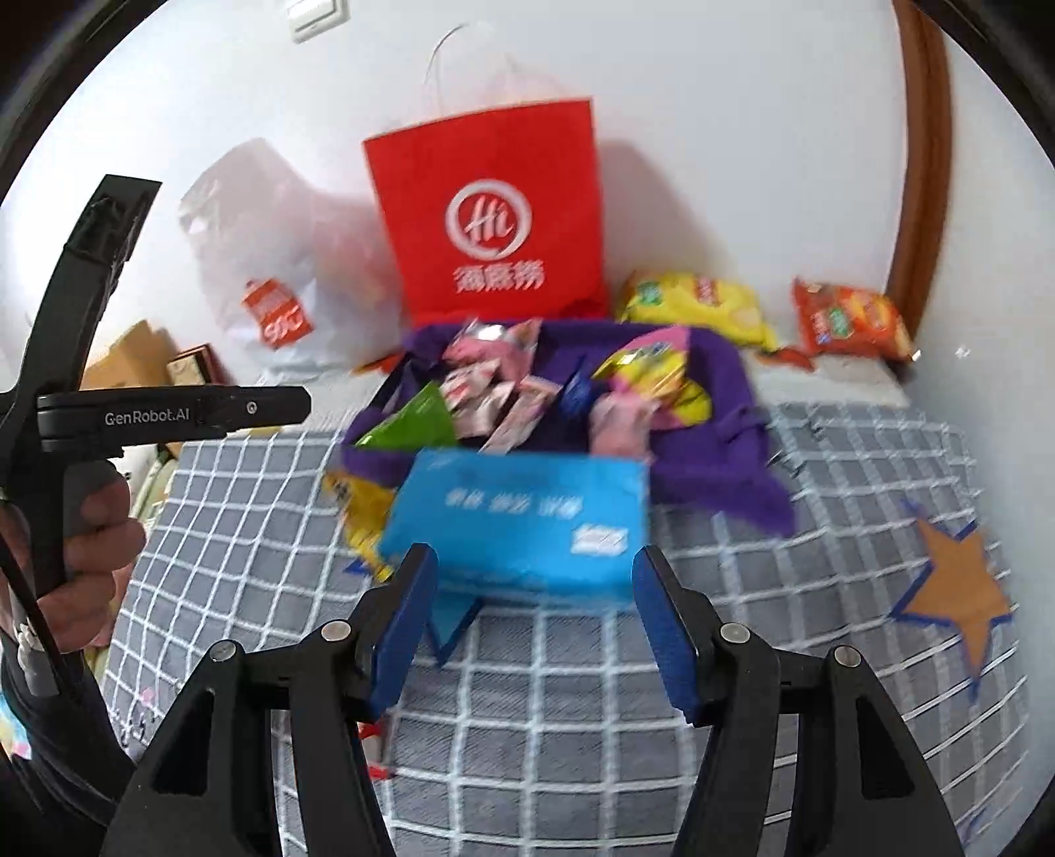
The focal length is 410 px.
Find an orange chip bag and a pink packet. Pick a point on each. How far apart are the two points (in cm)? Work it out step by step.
Orange chip bag: pixel (841, 320), depth ≈ 38.9 cm
Pink packet: pixel (620, 418), depth ≈ 30.5 cm
Gap across the image ≈ 35.0 cm
Depth gap = 38.9 − 30.5 = 8.4 cm
Total distance = √(gap across the image² + depth gap²) = √(35.0² + 8.4²) = 36.0 cm
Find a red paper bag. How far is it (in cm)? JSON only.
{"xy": [492, 198], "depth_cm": 33.9}
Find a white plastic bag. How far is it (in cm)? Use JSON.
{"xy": [295, 263], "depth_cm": 35.1}
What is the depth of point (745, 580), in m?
0.238
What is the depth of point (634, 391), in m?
0.318
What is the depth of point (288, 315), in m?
0.403
